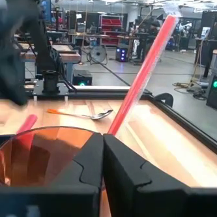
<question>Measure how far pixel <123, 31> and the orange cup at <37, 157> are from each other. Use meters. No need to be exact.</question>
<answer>About 5.38 m, straight-line.</answer>
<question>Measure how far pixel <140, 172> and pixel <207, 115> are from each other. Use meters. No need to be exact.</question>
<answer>About 3.33 m, straight-line.</answer>
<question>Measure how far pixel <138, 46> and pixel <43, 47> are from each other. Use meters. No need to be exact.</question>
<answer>About 4.96 m, straight-line.</answer>
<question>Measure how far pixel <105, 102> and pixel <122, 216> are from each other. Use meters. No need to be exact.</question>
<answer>About 0.76 m, straight-line.</answer>
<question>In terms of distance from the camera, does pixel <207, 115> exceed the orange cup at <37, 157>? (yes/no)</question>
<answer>Yes.</answer>
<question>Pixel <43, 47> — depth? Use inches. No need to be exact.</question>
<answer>About 25 in.</answer>
